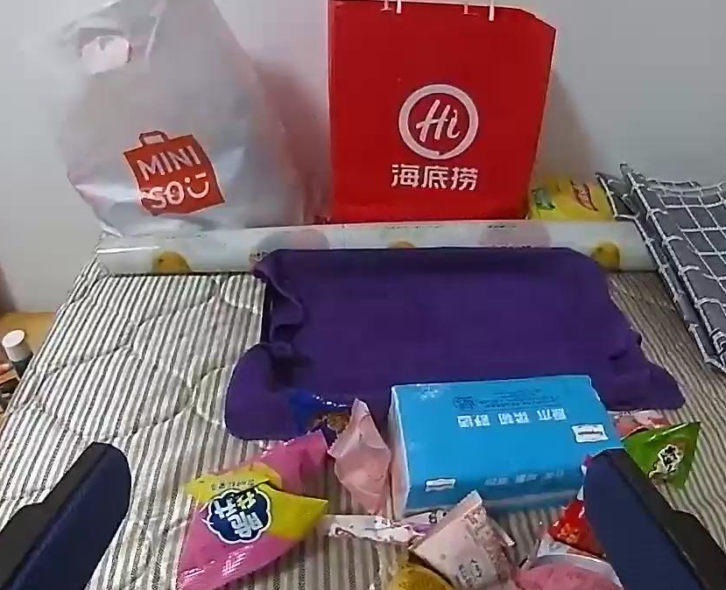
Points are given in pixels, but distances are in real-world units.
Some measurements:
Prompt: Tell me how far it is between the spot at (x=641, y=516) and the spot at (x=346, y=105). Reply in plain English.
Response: As the crow flies, the spot at (x=641, y=516) to the spot at (x=346, y=105) is 0.515 meters.

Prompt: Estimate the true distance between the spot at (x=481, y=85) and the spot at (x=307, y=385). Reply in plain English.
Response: distance from the spot at (x=481, y=85) to the spot at (x=307, y=385) is roughly 0.347 meters

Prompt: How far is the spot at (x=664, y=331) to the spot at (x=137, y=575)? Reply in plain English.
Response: Measured point to point, the spot at (x=664, y=331) and the spot at (x=137, y=575) are 0.551 meters apart.

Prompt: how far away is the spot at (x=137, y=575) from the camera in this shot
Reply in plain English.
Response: The camera sees the spot at (x=137, y=575) at a depth of 0.299 meters.

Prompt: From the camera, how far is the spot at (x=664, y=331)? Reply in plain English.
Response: The depth of the spot at (x=664, y=331) is 0.527 meters.

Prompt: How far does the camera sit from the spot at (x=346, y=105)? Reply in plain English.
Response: Measured from the camera, the spot at (x=346, y=105) is 0.535 meters away.

